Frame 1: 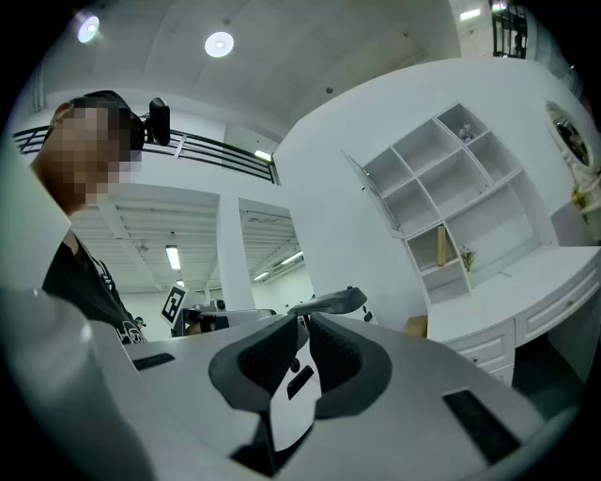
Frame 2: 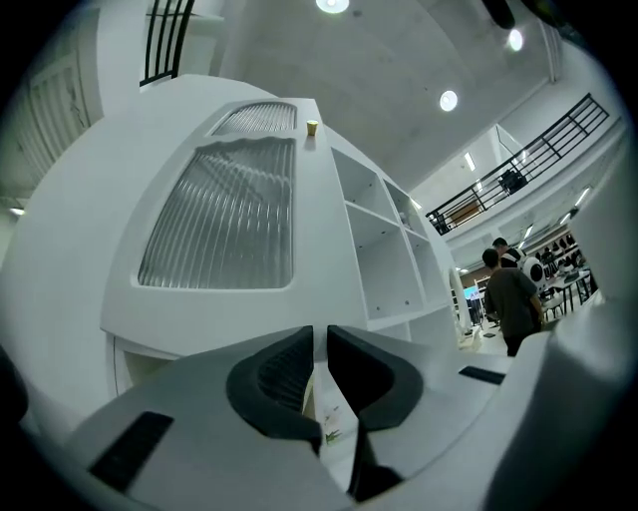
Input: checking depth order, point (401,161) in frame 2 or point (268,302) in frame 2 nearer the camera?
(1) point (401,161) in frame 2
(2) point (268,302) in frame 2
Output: (2)
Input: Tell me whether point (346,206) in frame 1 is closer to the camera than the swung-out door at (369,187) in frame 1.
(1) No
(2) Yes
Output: (1)
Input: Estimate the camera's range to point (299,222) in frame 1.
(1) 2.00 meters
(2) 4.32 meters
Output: (1)
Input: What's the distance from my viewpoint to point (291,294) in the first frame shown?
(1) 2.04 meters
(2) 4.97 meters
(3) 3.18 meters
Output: (2)
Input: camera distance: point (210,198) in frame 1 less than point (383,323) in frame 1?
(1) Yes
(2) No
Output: (2)
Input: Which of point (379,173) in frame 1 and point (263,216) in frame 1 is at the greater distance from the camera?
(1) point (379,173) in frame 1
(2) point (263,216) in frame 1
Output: (2)
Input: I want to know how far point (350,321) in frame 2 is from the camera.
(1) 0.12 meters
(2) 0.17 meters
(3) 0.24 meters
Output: (1)
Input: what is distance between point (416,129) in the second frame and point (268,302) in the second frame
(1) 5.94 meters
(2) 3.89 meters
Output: (1)
